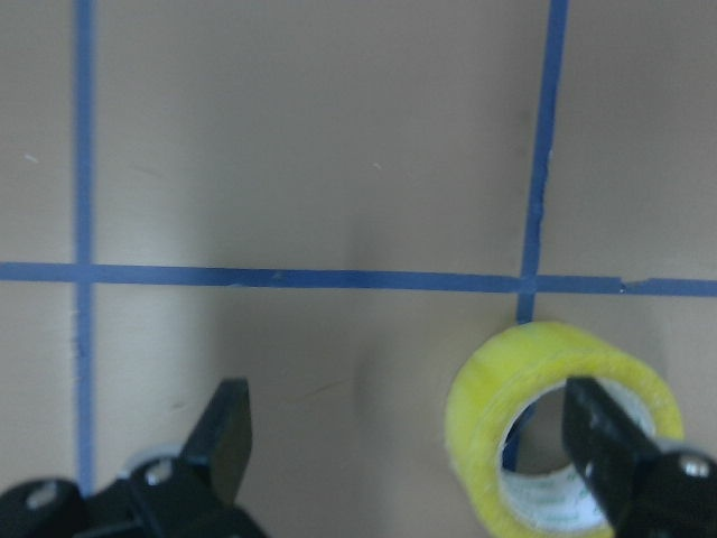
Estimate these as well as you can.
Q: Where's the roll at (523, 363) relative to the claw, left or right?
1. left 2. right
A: 2. right
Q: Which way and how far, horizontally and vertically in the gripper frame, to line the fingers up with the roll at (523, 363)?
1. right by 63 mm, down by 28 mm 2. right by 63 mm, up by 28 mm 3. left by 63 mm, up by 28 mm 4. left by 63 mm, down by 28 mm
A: 1. right by 63 mm, down by 28 mm
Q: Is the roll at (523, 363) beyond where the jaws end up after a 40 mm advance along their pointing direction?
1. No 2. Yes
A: 2. Yes
